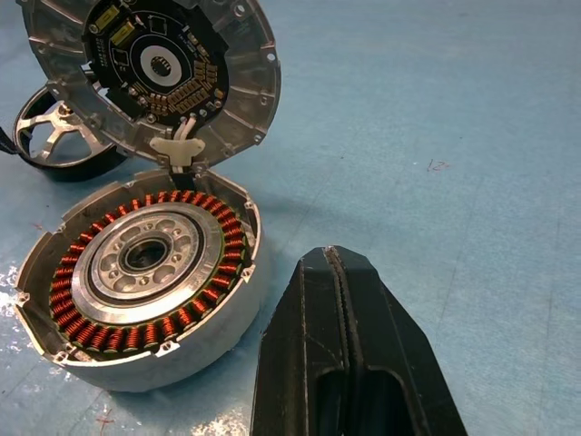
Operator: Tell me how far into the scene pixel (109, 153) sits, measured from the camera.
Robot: 234 millimetres
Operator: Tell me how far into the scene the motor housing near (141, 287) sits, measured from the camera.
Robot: 139 millimetres
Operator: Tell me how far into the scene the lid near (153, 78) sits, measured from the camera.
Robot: 150 millimetres
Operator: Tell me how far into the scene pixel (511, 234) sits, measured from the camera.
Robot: 168 millimetres
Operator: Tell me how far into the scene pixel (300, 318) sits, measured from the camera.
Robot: 68 millimetres
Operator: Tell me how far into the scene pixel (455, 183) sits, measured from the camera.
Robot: 195 millimetres
